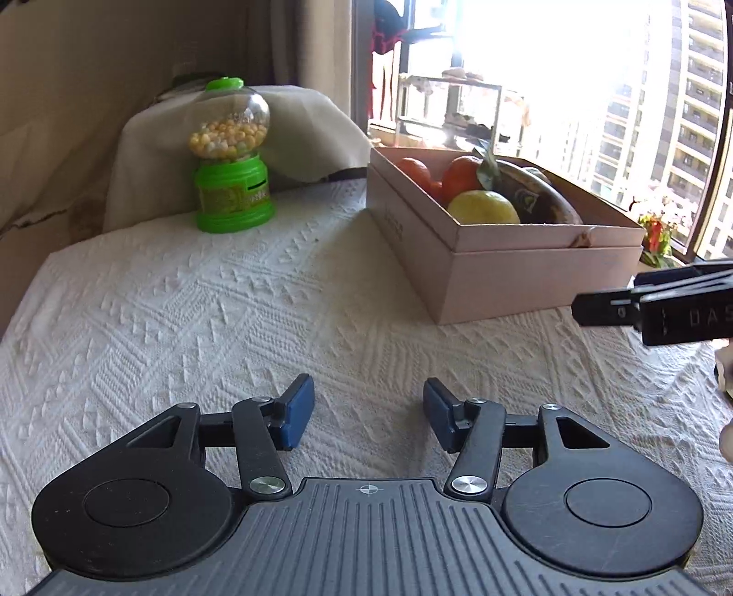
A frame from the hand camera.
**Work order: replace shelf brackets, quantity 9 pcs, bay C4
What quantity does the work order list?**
9 pcs

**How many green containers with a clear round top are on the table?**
There is one.

**Find the distance between the spot at pixel (125, 310) and the camera. In millimeters, please.**
204 mm

**Tell me the depth offset from the spot at pixel (488, 337) to the spot at pixel (295, 95). In millimeters, please.**
122 mm

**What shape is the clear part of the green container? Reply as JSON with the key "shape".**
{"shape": "round"}

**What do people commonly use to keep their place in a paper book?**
A bookmark

**Please tell me the depth of the white textured cloth located at (183, 321) as seen from the camera. In millimeters, please.**
201 mm

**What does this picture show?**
A black gripper faces a table with a white patterned cloth, a green candy-dispenser-style container and a pink box of fruit and vegetables, next to a bright window.

